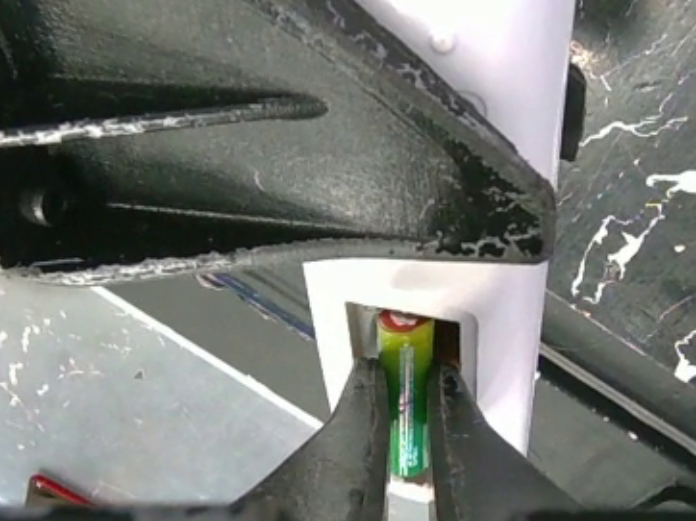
What's the range from the camera to the green battery?
1: 5 in
2: 2 in
3: 11 in
1: 5 in
